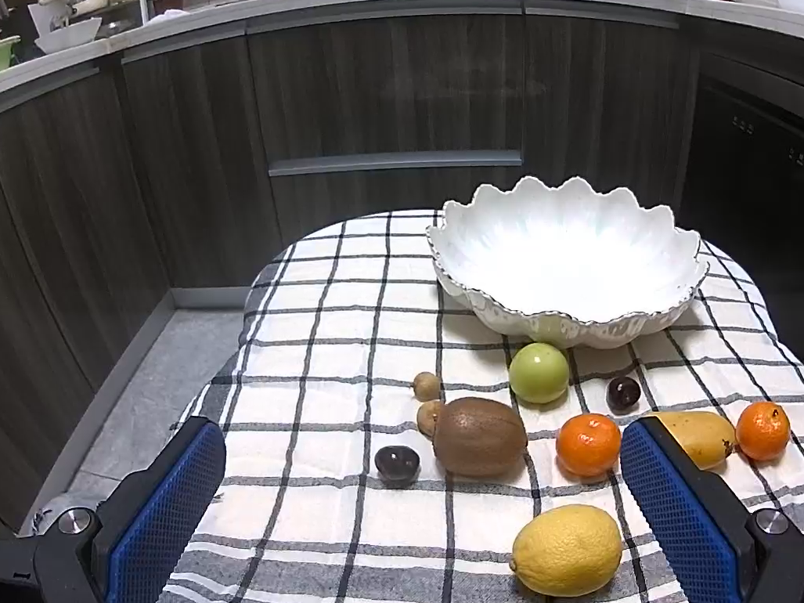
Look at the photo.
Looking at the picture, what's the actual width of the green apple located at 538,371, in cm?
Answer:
~4.8cm.
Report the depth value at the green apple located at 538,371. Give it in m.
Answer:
~0.355m.
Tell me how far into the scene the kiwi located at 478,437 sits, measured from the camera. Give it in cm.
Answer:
~29.3cm.
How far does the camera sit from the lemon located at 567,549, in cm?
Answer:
~21.3cm.
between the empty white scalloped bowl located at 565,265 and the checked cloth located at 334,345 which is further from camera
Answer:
The empty white scalloped bowl.
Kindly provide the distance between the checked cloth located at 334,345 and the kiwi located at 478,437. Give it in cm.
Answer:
~19.4cm.
